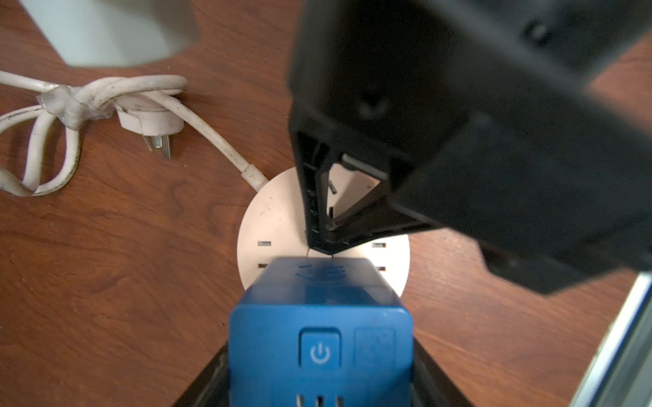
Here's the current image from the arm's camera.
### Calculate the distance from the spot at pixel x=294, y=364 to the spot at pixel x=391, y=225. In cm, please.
5.1 centimetres

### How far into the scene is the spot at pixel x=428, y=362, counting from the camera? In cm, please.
6.7 centimetres

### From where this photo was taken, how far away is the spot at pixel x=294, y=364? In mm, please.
64 millimetres

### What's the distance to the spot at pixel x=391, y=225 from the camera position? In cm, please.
8.1 centimetres

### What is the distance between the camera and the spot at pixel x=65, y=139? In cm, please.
15.8 centimetres

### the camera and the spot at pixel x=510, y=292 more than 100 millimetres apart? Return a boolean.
True

